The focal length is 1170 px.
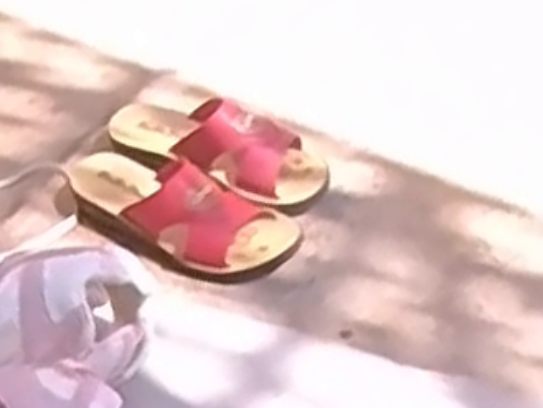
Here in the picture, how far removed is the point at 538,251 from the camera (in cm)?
103.8

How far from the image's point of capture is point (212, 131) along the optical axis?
1062 millimetres

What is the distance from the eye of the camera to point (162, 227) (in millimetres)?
1038

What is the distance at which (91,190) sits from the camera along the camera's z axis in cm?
109.3

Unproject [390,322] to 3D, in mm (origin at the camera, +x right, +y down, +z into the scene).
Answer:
(101, 101, 1006)

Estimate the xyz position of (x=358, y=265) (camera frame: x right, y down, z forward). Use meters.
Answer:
(0.078, 0.054, 1.048)

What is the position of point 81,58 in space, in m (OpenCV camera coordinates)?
(-0.214, -0.164, 1.305)

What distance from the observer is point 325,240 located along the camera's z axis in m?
1.064

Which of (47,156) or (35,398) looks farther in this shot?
(47,156)

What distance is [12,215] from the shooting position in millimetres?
1120

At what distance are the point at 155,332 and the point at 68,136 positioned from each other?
321 mm

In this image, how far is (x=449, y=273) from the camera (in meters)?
1.030

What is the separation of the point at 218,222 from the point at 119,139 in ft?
0.602

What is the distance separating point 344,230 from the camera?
1.075m

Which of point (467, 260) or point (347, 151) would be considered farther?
point (347, 151)

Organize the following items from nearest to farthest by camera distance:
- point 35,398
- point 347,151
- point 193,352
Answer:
point 35,398
point 193,352
point 347,151

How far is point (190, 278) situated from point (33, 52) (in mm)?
406

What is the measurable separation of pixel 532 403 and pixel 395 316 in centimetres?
13.8

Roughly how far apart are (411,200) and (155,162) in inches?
9.68

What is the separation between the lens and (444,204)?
3.565 ft

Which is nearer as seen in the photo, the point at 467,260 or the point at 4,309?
the point at 4,309

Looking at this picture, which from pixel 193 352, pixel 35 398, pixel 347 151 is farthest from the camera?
pixel 347 151

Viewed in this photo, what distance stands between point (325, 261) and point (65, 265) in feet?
0.878
